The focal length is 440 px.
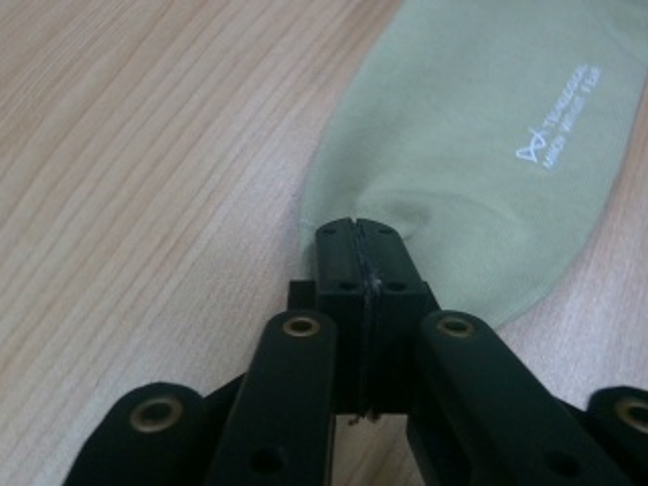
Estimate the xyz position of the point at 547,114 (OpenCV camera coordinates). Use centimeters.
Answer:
(6.6, -3.8, 13.1)

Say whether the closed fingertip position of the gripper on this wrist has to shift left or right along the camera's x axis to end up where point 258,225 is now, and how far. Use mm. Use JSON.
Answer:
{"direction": "left", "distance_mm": 25}

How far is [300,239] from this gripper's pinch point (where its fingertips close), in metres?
0.016

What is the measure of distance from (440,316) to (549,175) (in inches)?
2.73

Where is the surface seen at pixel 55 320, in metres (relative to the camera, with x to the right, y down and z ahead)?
(-0.072, 0.021, 0.115)

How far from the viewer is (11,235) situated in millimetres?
127

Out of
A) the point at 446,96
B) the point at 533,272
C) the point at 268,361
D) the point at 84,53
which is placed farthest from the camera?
the point at 84,53

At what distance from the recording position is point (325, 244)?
0.305ft

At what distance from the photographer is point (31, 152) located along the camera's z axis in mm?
141

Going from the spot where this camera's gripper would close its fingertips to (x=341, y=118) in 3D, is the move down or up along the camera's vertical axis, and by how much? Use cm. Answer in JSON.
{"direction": "up", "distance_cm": 4.3}

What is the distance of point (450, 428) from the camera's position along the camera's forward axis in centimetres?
6.6

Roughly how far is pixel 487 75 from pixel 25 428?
16.0cm

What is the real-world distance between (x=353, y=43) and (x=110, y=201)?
0.097 meters

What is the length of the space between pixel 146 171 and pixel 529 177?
0.109m

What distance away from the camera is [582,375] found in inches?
4.00

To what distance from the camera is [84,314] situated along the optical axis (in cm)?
11.5

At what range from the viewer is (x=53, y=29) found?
16.8cm

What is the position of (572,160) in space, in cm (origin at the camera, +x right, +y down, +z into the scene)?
(6.8, -2.3, 12.3)

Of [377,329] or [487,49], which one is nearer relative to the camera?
[377,329]

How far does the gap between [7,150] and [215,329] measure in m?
0.099

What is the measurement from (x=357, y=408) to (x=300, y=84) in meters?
0.107

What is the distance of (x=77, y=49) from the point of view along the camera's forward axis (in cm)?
16.2

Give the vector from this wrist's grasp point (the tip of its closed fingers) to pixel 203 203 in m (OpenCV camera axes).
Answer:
(-0.042, -0.019, 0.014)

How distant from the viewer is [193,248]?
0.122 metres

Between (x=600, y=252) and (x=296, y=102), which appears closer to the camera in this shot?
(x=600, y=252)

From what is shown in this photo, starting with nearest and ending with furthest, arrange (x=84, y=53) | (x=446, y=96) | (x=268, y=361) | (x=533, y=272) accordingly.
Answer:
(x=268, y=361), (x=533, y=272), (x=446, y=96), (x=84, y=53)

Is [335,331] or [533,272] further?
[533,272]
